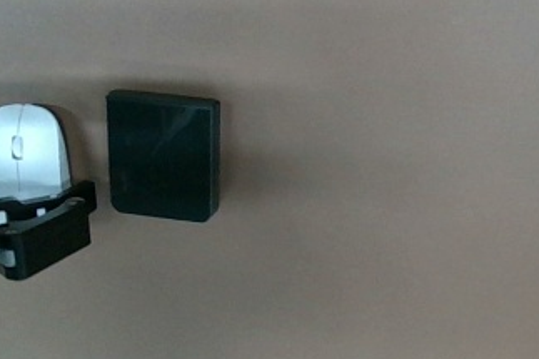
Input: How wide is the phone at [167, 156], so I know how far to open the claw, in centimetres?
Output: 7cm
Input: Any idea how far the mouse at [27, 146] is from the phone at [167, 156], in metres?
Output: 0.09m
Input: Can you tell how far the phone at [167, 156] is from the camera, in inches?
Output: 16in
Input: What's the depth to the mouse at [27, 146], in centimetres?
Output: 42cm
